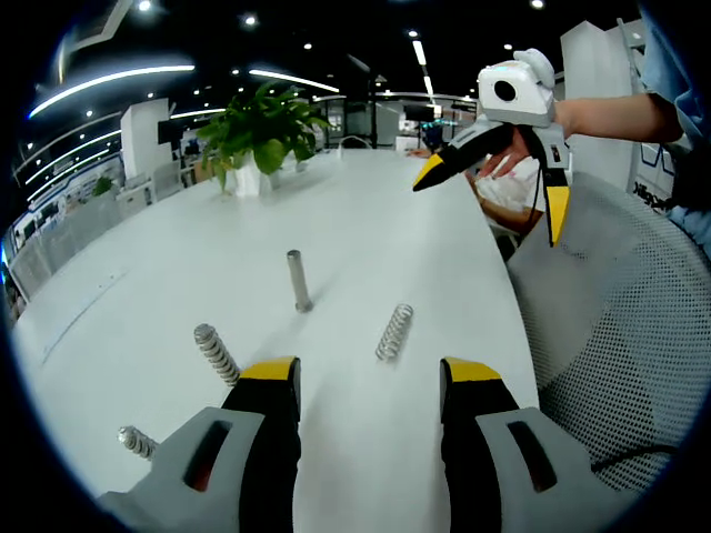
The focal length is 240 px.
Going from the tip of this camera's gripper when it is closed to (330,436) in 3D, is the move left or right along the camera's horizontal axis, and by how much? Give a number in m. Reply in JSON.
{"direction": "left", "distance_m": 0.024}

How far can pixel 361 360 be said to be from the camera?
16.1 cm

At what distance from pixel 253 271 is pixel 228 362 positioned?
0.512ft

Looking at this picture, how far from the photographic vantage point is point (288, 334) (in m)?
0.181

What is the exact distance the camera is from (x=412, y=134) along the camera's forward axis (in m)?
4.893

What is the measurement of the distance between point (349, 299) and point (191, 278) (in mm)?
213

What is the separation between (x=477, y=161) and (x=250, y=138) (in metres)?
0.467

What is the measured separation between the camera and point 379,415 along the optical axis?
122 mm

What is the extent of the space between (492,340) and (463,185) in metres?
0.588

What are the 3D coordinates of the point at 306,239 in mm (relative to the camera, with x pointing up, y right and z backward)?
(28, -85, -331)

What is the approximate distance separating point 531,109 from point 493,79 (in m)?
0.045

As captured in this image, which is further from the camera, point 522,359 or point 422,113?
point 422,113

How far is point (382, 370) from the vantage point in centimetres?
15.3

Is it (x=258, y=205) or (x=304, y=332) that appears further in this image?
(x=258, y=205)

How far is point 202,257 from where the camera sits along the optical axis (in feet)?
0.953

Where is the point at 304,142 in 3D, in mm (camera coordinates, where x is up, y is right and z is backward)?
(318, -166, -577)

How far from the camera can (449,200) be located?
1.647 feet

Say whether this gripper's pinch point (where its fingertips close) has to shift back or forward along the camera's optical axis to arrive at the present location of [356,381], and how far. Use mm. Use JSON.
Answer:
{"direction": "forward", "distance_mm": 30}

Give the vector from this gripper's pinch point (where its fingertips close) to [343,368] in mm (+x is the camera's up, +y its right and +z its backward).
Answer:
(-20, -19, -39)

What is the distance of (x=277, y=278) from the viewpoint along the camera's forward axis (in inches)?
9.83

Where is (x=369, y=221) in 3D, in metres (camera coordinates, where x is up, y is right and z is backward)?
(0.061, 0.007, -0.386)

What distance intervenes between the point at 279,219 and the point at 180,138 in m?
3.981

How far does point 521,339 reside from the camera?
16.5 centimetres

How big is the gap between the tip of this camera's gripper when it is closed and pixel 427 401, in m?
0.052

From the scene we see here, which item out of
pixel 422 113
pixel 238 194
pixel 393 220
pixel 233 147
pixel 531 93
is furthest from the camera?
pixel 422 113

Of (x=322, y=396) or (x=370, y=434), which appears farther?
(x=322, y=396)

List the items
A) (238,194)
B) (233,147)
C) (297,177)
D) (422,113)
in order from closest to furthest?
(233,147)
(238,194)
(297,177)
(422,113)
